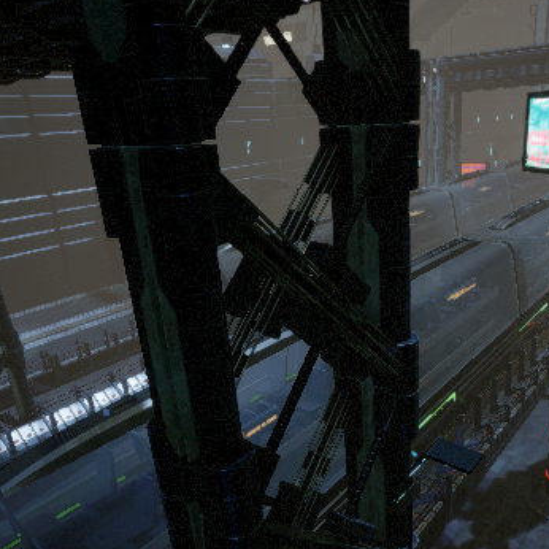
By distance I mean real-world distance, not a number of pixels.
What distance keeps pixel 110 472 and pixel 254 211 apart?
21.6 ft

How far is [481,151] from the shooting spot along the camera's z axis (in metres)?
68.6

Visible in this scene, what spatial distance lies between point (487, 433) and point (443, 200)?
17.4m

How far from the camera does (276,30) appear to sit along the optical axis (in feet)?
15.5

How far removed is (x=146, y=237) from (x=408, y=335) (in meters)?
3.22

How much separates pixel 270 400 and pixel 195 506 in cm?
691

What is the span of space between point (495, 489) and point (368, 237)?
9.95m

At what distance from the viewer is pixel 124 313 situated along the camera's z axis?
27.5 metres

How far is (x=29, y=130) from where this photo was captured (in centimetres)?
2849

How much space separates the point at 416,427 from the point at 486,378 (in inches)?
444

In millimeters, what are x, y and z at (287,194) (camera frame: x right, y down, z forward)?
(1346, -6602, 42800)

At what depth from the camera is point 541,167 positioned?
970 centimetres

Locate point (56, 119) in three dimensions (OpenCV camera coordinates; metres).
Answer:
(-11.57, -8.28, 29.33)

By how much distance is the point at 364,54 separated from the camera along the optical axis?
4514 millimetres

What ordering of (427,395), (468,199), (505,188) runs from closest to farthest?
(427,395) → (468,199) → (505,188)

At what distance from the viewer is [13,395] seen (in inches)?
681

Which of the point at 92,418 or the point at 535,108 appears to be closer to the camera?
the point at 92,418

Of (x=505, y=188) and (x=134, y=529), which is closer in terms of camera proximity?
(x=134, y=529)

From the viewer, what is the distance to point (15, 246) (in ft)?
94.3

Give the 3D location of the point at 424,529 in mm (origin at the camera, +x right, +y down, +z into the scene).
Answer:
(3239, 5472, 10367)

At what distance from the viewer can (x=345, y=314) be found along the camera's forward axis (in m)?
4.69

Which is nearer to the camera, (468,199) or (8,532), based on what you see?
(8,532)

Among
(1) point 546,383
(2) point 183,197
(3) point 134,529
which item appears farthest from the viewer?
(1) point 546,383
